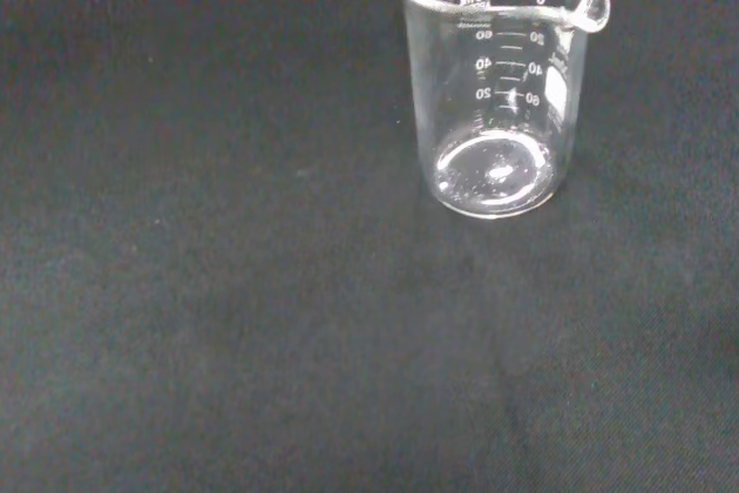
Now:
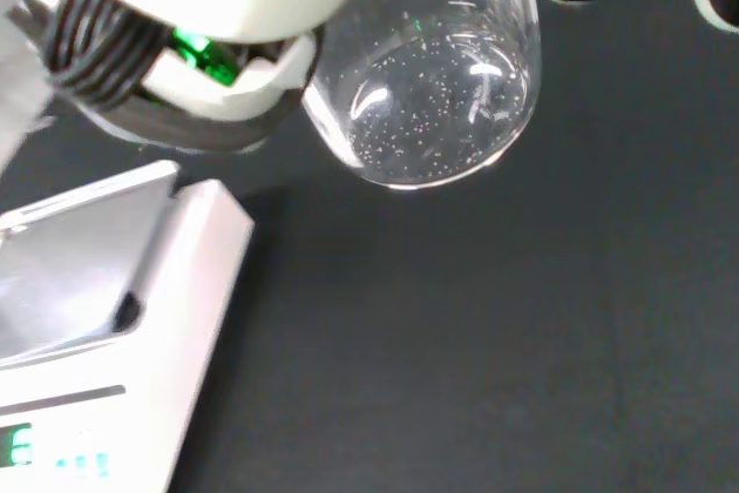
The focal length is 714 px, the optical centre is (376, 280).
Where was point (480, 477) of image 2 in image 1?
[256, 249]
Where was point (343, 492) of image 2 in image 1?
[41, 290]
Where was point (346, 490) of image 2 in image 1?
[47, 286]
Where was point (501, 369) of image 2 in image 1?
[279, 128]
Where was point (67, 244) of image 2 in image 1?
out of view
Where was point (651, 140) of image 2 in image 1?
out of view
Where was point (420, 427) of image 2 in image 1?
[164, 201]
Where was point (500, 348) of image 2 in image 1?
[276, 106]
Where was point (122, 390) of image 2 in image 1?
out of view
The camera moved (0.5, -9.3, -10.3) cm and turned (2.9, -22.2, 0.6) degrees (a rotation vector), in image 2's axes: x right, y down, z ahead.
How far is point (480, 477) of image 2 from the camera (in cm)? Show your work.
Same point in image 1: (256, 249)
Lens distortion: small
Corrected for the turn = (256, 249) rotated by (-2.9, 22.2, -0.6) degrees = (536, 285)
Shift in y = 285 - 477 = -192 px
Pixels from centre = 285 - 280 = 5 px
Depth = (focal length · move down - pixels from centre · move ahead) / shift = (714 · (-9.3) - 5 · (-10.3)) / (-192) = (-6640.2 - (-51.5)) / (-192) = -6588.7 / (-192) = 34.3 cm
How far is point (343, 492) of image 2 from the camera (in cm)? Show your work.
Same point in image 1: (41, 290)
Lens distortion: small
Corrected for the turn = (41, 290) rotated by (-2.9, 22.2, -0.6) degrees = (339, 326)
Shift in y = 326 - 492 = -166 px
Pixels from centre = 326 - 280 = 46 px
Depth = (focal length · move down - pixels from centre · move ahead) / shift = (714 · (-9.3) - 46 · (-10.3)) / (-166) = (-6640.2 - (-473.8)) / (-166) = -6166.4 / (-166) = 37.1 cm
